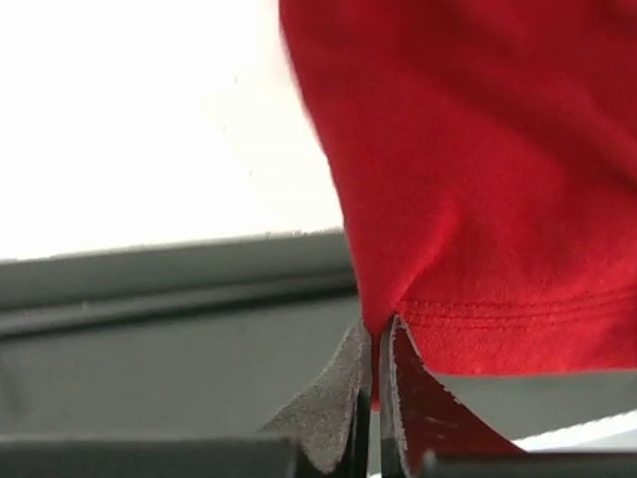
**Question:** Camera distance of the point at (x=573, y=165)? In centimeters, please.
**Answer:** approx. 17 cm

**Question:** Give me the direct distance from the point at (x=516, y=269) to the point at (x=509, y=87). In centimeters, please.
**Answer:** approx. 7 cm

**Question:** Estimate the distance between the camera and the point at (x=443, y=133). In centimeters, please.
**Answer:** approx. 18 cm

**Question:** Distance from the point at (x=458, y=254) to the point at (x=573, y=165)? In centimeters, please.
**Answer:** approx. 5 cm

**Question:** At what distance from the camera does the point at (x=509, y=87) appear? In centimeters, please.
**Answer:** approx. 19 cm

